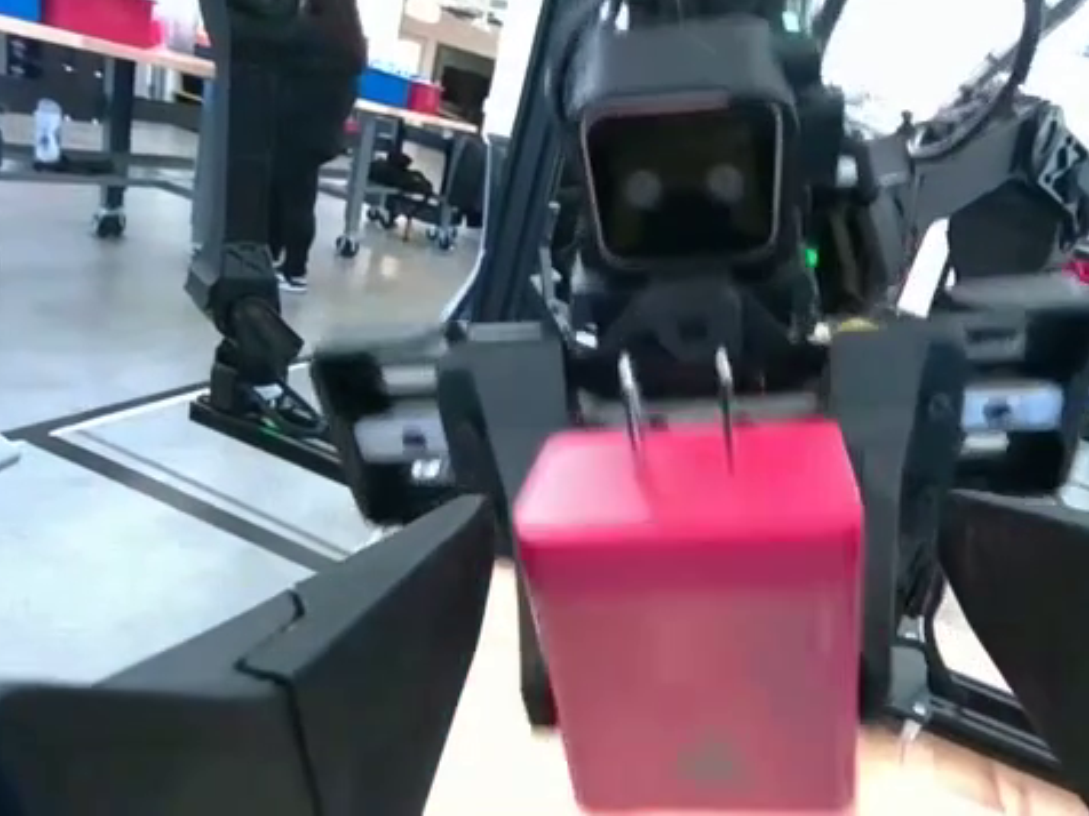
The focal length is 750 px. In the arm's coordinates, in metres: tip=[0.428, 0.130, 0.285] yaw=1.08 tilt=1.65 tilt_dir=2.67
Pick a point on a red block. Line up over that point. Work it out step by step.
Red block: pixel (692, 552)
Where the gripper would land: (728, 529)
Error right in the picture ≈ -0.007 m
Error up in the picture ≈ -0.015 m
Picture right, in the arm's axes = (cos(yaw), sin(yaw)) = (cos(1.08), sin(1.08)) = (0.471, 0.882)
Picture up, in the arm's axes = (-sin(yaw), cos(yaw)) = (-0.882, 0.471)
Move = error right * picture right + error up * picture up = -0.007 * (0.471, 0.882) + (-0.015) * (-0.882, 0.471) = (0.010, -0.013) m
Target = tip + move = (0.428, 0.130) + (0.010, -0.013) = (0.438, 0.117) m
Length of the move = sqrt(0.010^2 + (-0.013)^2) = 0.016 m
Already lined up (within 0.02 m)? 0.016 < 0.02, so yes
